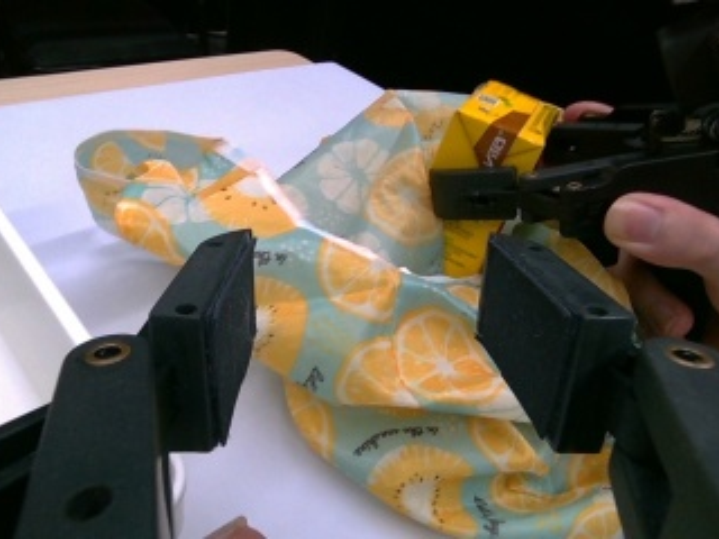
what's the real distance the white tray located at column 5, row 279 to the yellow drink carton located at column 493, row 142
=> 20.0 centimeters
what's the real distance the spot at column 468, row 201 to the spot at column 95, row 86
=> 36.2 centimeters
what's the real distance the spot at column 322, row 25 to the spot at column 322, row 169
=> 119.6 centimeters
what's the real distance the spot at column 106, row 360 to the spot at column 484, row 227
=> 18.8 centimeters
